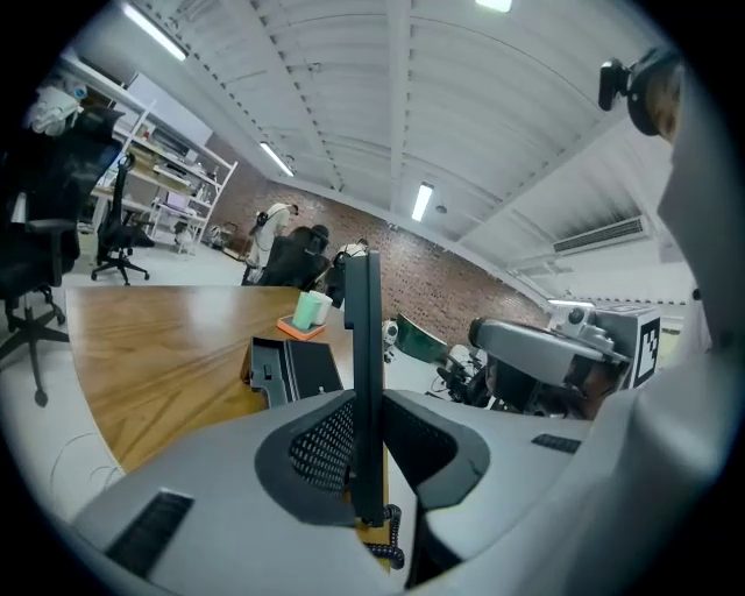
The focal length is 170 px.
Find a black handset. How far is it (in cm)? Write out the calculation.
Position in the image: (360, 349)
Opposite edges: (353, 389), (383, 388)
Size in the image = √((383 − 353)² + (389 − 388)²) = 30 px
Physical size ≈ 1.8 cm
Distance from the camera = focal length × physical size / size in the image = 170 × 1.8 / 30 = 10.2 cm
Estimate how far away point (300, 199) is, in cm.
391.5
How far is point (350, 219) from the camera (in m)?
3.840
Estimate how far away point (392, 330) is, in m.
3.031
